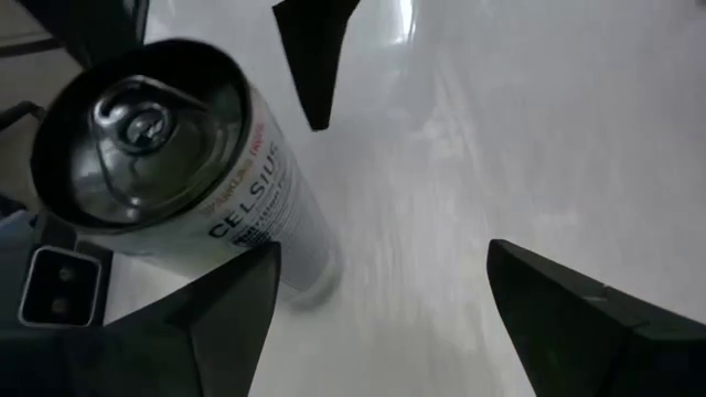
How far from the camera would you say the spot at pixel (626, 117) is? 0.241 meters.
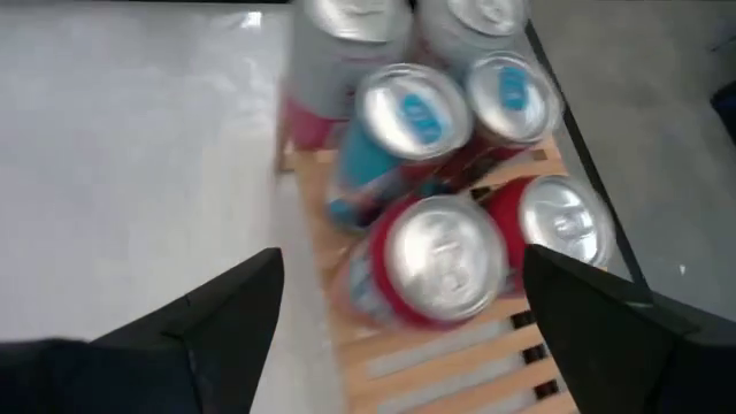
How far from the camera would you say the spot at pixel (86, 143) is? 0.410 meters.
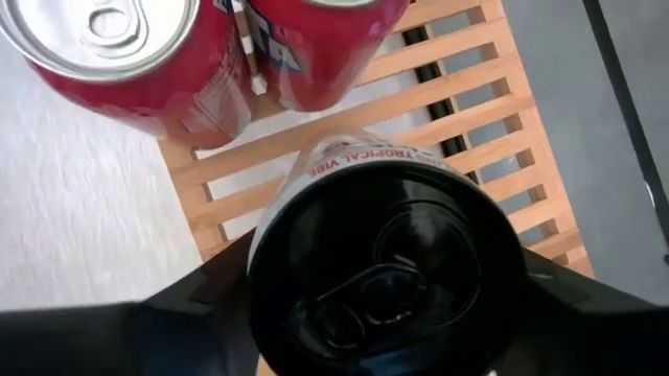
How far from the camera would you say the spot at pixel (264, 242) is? 0.071 meters.
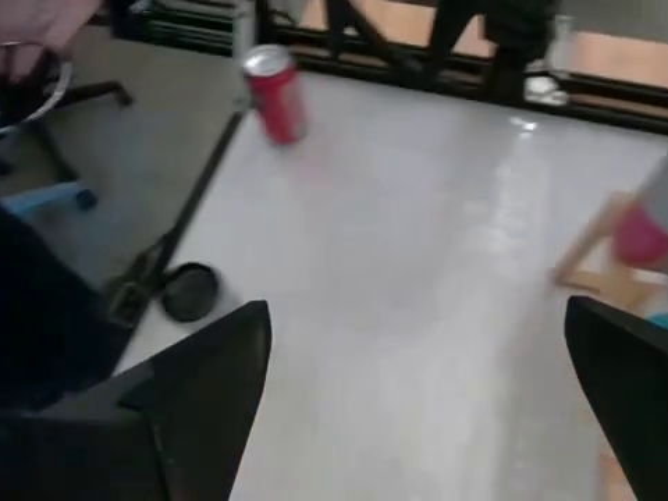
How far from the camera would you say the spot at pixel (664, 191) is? 0.275 meters.
